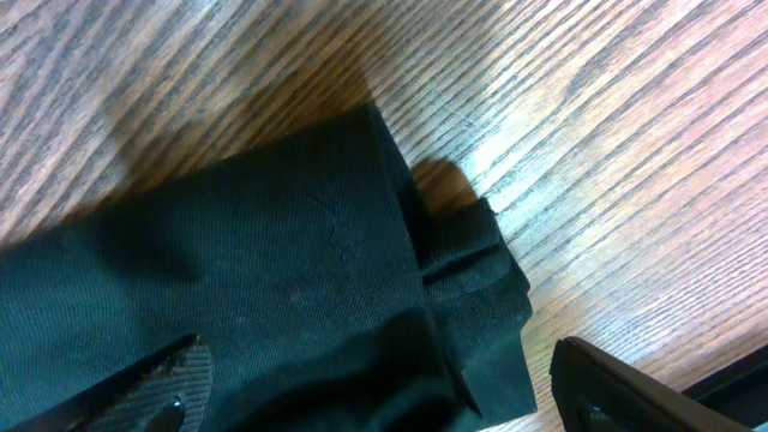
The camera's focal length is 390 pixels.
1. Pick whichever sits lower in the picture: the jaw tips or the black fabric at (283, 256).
the jaw tips
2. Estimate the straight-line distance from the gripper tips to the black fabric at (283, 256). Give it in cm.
4.0
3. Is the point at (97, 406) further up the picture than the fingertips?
no
